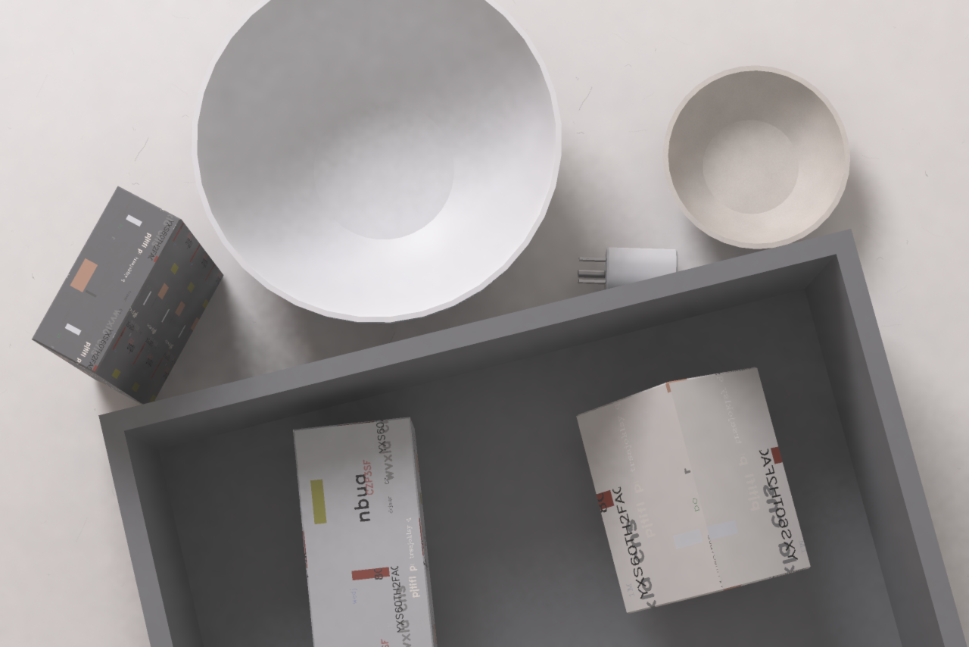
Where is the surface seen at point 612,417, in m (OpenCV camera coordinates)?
(0.069, 0.050, 1.175)

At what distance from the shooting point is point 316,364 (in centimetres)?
112.5

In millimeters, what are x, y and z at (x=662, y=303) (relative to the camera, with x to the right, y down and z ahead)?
(94, -11, 1153)

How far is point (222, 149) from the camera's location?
121.5 centimetres

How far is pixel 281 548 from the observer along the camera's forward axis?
122.8 centimetres

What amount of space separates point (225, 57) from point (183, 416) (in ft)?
0.67

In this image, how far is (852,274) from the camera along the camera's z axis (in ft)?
3.71

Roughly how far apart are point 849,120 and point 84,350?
1.536 feet

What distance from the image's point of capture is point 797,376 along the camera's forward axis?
1241mm

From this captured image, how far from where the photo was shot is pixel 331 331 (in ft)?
4.10

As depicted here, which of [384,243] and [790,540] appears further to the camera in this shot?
[384,243]

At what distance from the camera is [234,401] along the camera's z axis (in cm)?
112.2

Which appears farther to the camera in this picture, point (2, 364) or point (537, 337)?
point (2, 364)

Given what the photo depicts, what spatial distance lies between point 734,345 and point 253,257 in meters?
0.28

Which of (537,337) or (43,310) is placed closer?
(537,337)

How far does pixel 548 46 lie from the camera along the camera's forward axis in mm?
1271

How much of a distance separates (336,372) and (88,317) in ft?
0.43
